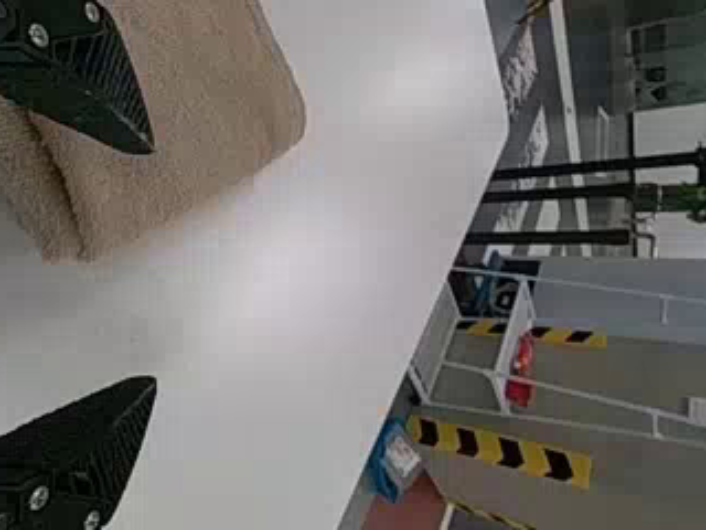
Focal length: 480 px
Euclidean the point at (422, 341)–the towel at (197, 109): 6.9 ft
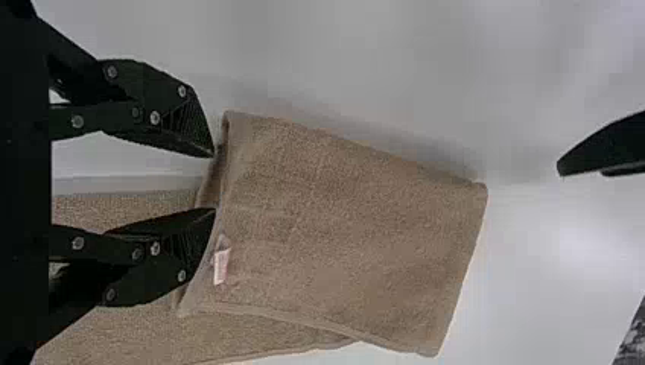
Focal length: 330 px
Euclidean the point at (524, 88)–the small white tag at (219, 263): 1.0 ft
